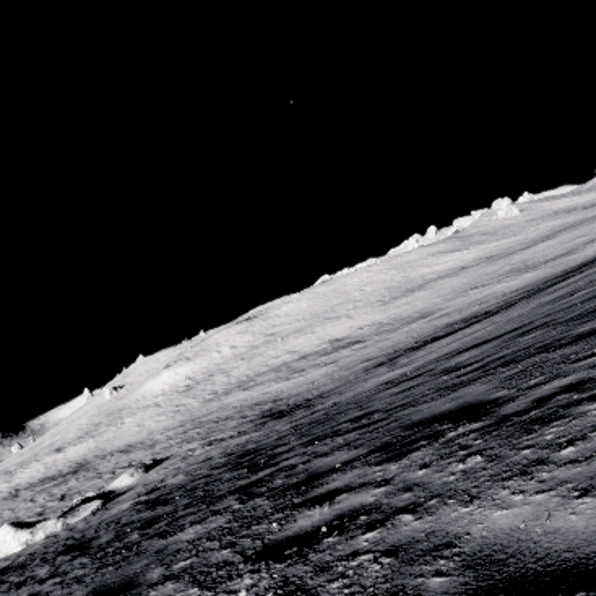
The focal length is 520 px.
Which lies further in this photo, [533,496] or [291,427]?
[291,427]

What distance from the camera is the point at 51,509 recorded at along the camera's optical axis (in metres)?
28.4

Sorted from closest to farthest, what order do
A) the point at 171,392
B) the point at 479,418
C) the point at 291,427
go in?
the point at 479,418 → the point at 291,427 → the point at 171,392

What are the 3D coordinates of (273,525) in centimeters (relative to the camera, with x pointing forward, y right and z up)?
(452, -23, -209)

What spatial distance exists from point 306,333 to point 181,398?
1696 cm

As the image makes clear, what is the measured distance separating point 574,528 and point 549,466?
85 cm

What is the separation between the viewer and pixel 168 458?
28.2 meters

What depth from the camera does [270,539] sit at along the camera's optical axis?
4171mm

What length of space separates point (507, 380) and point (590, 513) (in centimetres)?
420

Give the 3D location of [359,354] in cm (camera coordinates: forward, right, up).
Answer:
(3884, 443, -452)

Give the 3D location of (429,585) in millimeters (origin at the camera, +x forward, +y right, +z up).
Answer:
(2328, 602, -1343)

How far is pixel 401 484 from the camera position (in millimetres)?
4075

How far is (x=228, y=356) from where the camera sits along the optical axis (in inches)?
2737

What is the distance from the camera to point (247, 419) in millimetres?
30008

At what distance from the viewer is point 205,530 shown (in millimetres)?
5757

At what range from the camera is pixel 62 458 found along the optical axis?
56527 mm

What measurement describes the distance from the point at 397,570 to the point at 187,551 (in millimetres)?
3251

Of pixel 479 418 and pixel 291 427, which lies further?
pixel 291 427

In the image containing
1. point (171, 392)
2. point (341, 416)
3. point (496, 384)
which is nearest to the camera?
point (496, 384)

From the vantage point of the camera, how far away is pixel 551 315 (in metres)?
11.6

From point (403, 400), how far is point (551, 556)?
7.09 metres

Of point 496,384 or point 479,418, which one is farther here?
point 496,384

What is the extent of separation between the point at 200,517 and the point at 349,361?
102 feet
